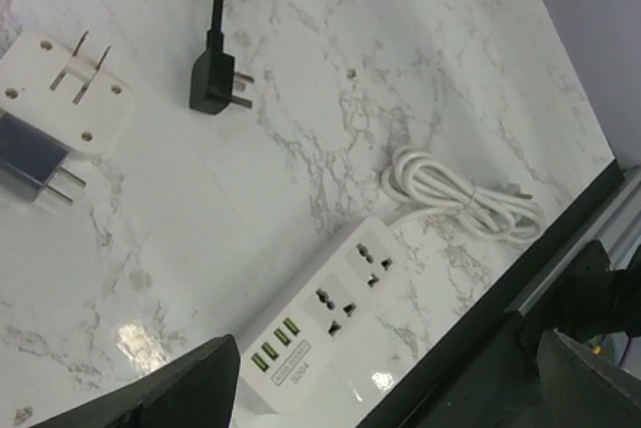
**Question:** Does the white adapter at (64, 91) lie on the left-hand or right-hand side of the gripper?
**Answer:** Left

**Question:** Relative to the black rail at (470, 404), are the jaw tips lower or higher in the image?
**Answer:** Higher

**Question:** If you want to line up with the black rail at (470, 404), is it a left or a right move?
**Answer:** Right

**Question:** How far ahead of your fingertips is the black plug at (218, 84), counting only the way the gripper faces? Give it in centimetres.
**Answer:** 23.7 cm

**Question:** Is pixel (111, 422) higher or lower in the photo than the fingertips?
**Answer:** Lower

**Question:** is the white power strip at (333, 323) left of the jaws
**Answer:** Yes

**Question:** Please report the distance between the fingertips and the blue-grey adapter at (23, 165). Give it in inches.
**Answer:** 9.4 in

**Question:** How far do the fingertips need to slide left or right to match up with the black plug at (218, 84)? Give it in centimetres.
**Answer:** 10.7 cm to the left

